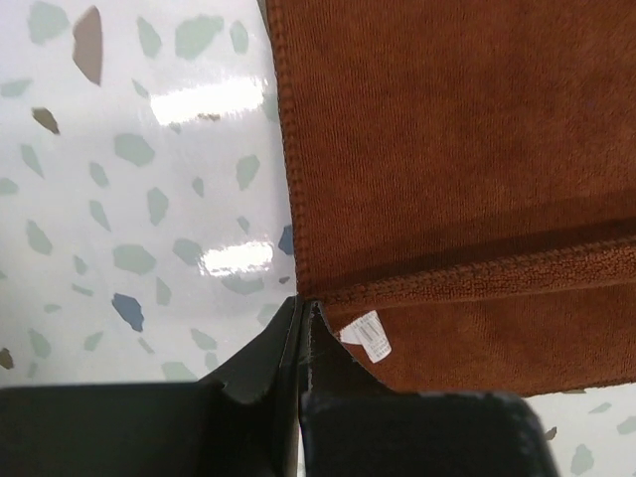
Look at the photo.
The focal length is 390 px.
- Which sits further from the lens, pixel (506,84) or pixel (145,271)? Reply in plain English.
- I think pixel (145,271).
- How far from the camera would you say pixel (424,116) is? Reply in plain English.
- The depth is 0.157 m.
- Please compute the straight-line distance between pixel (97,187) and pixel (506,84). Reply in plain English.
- Somewhere around 0.177 m.
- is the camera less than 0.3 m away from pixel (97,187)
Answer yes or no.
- yes
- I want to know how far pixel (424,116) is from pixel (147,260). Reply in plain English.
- That's roughly 0.139 m.
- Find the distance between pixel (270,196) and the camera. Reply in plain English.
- Pixel (270,196) sits about 0.170 m away.
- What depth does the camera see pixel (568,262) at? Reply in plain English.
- Its depth is about 0.159 m.
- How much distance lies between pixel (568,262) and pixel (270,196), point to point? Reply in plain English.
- It's about 0.128 m.
